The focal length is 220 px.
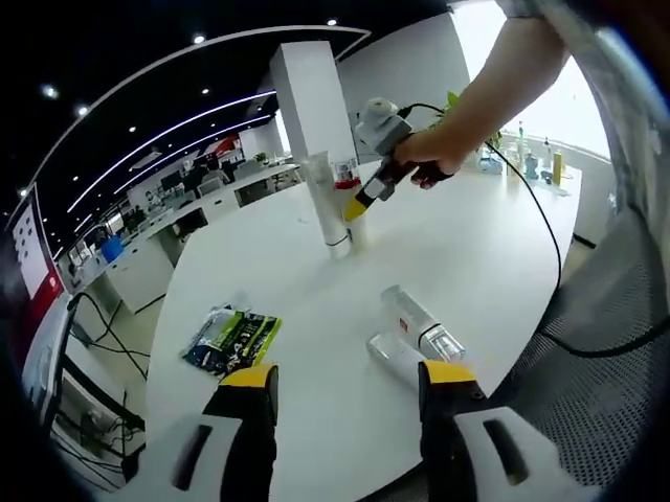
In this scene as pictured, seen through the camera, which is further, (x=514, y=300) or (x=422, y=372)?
(x=514, y=300)

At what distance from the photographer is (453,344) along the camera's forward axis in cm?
18.2

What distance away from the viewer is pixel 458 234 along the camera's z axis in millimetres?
380

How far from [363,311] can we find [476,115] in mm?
299

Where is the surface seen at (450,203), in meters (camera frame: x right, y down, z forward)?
(0.273, -0.157, 0.511)

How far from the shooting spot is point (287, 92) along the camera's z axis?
6.874 feet

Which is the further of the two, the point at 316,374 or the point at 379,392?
the point at 316,374

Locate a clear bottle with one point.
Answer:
[420, 322]

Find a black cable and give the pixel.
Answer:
(552, 236)

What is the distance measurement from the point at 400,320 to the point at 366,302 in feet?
0.219

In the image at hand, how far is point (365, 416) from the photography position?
0.165m

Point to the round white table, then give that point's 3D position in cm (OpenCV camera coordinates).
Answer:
(471, 251), at (21.3, -2.1, 32.9)

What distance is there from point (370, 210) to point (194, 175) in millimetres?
4340

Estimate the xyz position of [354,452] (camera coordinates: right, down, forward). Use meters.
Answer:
(0.008, 0.160, 0.137)

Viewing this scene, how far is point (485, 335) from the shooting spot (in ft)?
0.659

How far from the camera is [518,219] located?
383 mm

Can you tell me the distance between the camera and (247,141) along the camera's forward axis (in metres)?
4.639

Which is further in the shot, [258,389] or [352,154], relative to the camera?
[352,154]

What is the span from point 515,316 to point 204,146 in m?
6.264

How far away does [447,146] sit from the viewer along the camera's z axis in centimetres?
24.3
